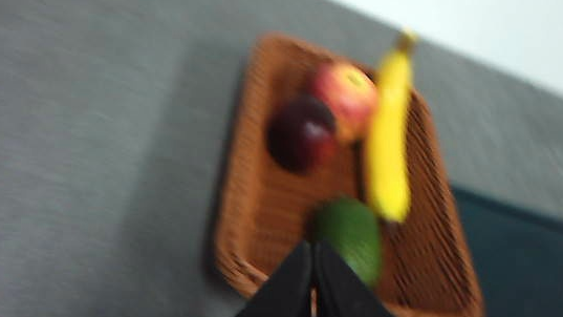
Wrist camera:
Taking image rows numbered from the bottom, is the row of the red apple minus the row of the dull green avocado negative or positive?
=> positive
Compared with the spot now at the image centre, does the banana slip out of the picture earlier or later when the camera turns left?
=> earlier
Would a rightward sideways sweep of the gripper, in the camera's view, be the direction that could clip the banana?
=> yes
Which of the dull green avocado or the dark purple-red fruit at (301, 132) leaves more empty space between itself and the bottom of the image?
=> the dark purple-red fruit
